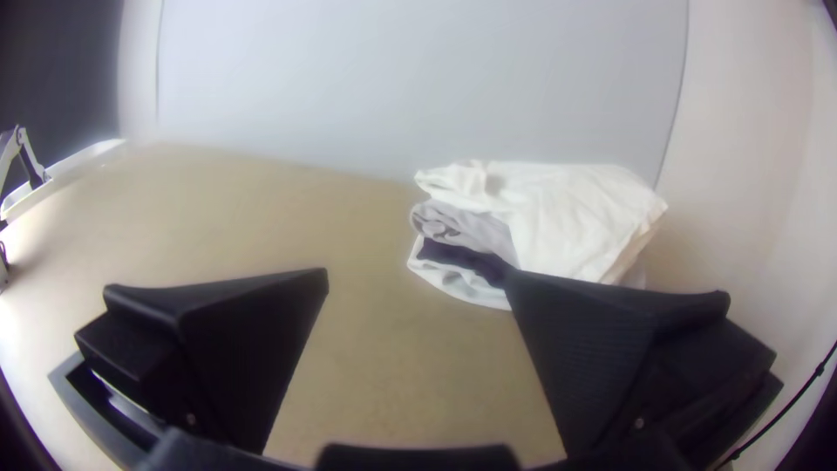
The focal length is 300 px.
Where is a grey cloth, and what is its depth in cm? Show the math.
Location: (460, 228)
Edge pixels: (461, 246), (472, 212)
Span in the image = sqrt((472 - 461)^2 + (246 - 212)^2) = 36 px
Physical span: about 4.1 cm
Depth = focal length * physical span / span in the image = 300 * 4.1 / 36 = 34.2 cm
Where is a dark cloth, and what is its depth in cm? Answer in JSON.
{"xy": [486, 263], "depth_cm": 33.1}
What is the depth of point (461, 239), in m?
0.34
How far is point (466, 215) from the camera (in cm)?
34.8
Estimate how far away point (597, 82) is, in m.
0.59
